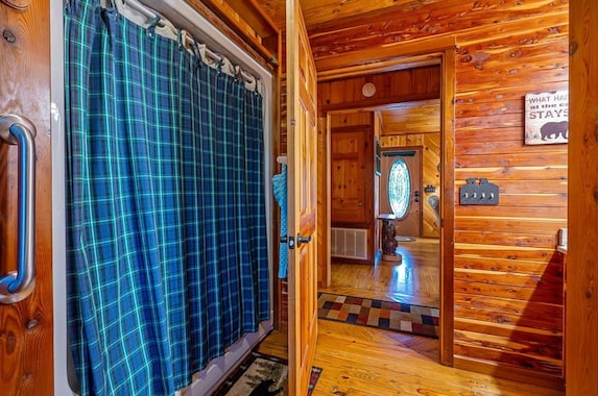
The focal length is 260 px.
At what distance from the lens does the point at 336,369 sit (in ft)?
5.67

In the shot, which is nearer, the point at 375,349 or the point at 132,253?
the point at 132,253

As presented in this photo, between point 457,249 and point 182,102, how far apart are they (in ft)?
6.26

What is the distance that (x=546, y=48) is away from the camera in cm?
149

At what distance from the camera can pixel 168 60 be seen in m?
1.26

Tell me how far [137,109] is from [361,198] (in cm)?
335

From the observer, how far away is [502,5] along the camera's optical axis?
5.13 feet

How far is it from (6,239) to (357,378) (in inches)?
70.6

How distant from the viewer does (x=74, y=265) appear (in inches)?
35.9

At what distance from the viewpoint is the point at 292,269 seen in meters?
1.17

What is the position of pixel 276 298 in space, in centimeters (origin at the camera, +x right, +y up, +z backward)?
(-19, -84, -221)

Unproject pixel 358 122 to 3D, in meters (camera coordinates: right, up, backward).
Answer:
(0.93, 1.18, -3.97)

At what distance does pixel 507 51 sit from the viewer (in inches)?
61.6

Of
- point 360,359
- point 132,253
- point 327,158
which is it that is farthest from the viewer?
point 327,158

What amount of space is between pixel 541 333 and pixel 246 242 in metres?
1.93

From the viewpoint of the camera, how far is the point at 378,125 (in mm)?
4545

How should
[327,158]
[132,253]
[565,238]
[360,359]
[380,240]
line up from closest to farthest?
[132,253], [565,238], [360,359], [327,158], [380,240]

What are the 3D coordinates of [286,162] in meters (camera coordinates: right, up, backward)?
(-0.06, 0.18, -1.27)

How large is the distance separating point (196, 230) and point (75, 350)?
0.63 meters

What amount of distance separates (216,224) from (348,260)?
9.56 ft

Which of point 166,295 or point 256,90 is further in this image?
point 256,90

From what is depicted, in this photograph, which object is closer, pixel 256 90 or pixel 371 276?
pixel 256 90

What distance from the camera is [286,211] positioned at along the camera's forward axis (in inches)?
51.1
